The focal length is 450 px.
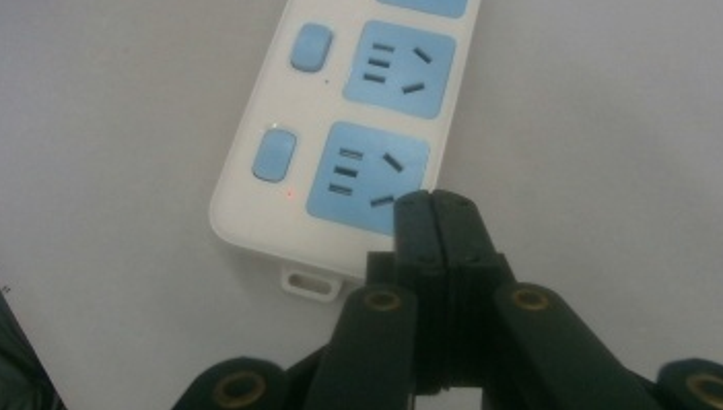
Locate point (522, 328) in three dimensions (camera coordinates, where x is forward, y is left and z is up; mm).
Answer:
(63, -23, -18)

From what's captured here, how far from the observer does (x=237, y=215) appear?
0.483 ft

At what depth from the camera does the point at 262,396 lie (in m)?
0.06

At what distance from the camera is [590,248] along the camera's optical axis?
6.48 inches

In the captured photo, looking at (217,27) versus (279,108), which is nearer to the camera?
(279,108)

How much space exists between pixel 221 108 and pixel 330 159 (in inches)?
2.65

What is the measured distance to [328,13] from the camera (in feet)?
0.54

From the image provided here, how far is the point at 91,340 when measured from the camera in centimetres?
16.9

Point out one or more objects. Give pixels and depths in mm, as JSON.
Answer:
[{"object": "power strip", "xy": [367, 104], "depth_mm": 153}]

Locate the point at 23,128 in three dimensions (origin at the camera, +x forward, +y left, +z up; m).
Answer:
(0.192, 0.139, 0.032)

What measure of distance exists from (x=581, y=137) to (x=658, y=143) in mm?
31

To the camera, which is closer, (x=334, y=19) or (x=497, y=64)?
(x=334, y=19)

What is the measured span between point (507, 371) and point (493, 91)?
0.14m

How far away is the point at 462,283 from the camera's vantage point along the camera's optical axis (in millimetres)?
79

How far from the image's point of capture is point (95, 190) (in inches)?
7.22

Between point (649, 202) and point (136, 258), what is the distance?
0.20 m

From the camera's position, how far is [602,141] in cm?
17.4

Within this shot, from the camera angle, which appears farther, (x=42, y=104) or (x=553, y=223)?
(x=42, y=104)
